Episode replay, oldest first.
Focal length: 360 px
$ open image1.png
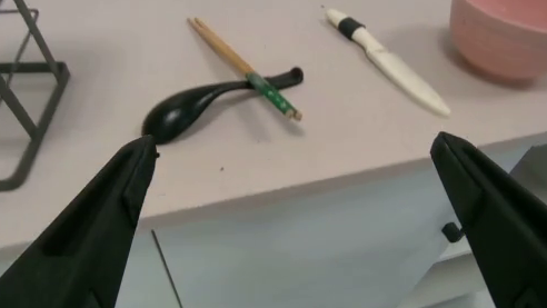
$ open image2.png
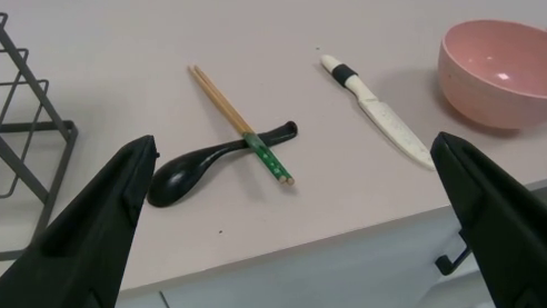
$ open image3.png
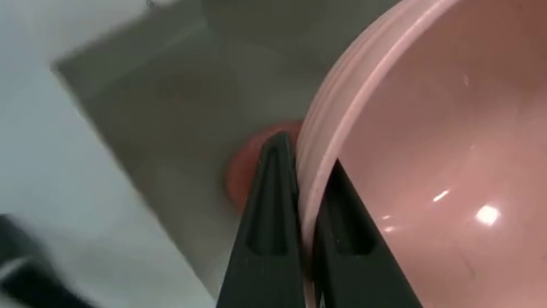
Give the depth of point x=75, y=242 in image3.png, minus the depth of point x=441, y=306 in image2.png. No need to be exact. -76cm
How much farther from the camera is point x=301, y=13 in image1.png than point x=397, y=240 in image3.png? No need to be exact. 32cm
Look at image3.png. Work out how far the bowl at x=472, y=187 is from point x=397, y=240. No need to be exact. Around 4cm
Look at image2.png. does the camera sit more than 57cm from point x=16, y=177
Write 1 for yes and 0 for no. 0
